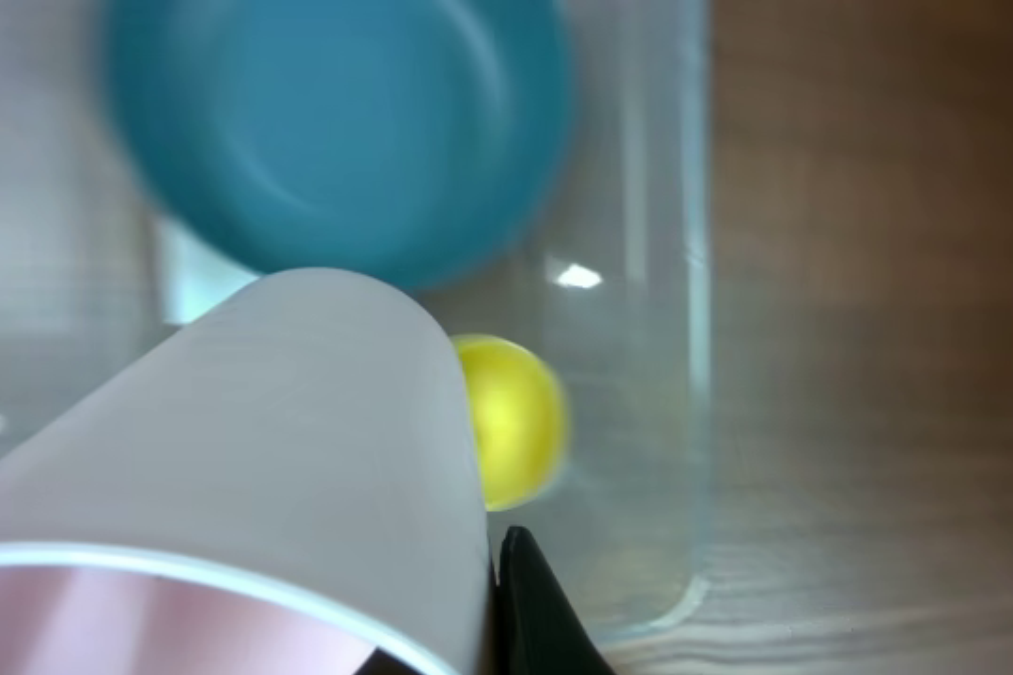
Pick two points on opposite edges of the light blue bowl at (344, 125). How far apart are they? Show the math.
Physical size ≈ 19.4 cm
Edge pixels: (126, 144), (564, 144)
Size in pixels = 564 - 126 = 438 px
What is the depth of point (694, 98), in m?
0.39
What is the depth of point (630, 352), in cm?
38.7
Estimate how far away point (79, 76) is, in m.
0.31
